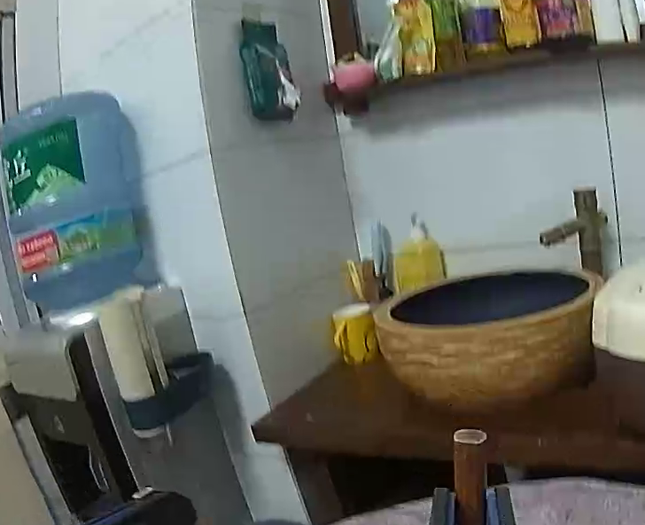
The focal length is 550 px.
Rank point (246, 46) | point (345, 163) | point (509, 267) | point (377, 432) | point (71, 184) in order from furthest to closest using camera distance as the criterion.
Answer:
point (345, 163) → point (509, 267) → point (246, 46) → point (71, 184) → point (377, 432)

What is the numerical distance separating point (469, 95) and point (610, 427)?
2.382 feet

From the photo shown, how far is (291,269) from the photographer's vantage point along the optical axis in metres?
1.087

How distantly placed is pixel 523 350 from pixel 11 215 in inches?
36.50

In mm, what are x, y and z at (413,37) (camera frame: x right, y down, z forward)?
(154, -451, 1013)

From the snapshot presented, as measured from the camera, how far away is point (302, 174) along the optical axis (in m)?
1.139

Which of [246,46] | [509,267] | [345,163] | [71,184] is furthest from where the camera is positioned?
[345,163]

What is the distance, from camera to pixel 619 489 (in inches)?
18.70

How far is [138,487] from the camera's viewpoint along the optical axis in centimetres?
90.5

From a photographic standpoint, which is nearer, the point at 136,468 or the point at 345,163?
the point at 136,468

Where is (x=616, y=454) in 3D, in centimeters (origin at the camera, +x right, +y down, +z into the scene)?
(35.6, 23.2, 56.6)

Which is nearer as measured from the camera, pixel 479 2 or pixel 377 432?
pixel 377 432

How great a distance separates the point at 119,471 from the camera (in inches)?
34.81

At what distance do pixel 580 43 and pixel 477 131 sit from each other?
29.7 cm

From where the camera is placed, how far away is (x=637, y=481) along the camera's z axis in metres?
0.562

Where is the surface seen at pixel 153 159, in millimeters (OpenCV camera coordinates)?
(-336, -208, 1025)

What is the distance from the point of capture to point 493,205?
1.079m

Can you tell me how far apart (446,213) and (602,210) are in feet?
1.088

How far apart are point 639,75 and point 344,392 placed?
0.818 meters

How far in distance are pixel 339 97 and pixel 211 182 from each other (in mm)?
387

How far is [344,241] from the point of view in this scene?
124.1 cm

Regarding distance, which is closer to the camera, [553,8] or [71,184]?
[553,8]

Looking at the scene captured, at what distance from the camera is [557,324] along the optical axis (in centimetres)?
68.2
